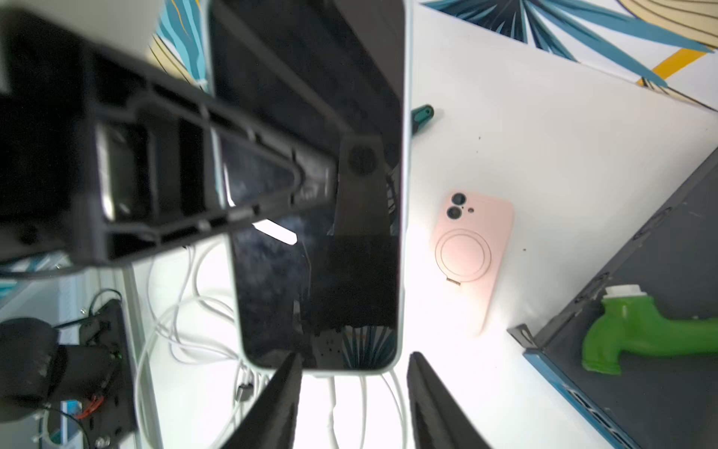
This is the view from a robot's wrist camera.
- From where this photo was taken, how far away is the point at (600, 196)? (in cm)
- 27.3 cm
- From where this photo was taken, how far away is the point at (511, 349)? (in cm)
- 24.4 cm
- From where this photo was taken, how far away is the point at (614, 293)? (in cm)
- 18.8 cm
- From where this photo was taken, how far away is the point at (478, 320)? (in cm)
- 25.6 cm
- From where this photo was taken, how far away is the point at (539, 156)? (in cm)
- 31.0 cm
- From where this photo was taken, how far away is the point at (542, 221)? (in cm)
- 28.0 cm
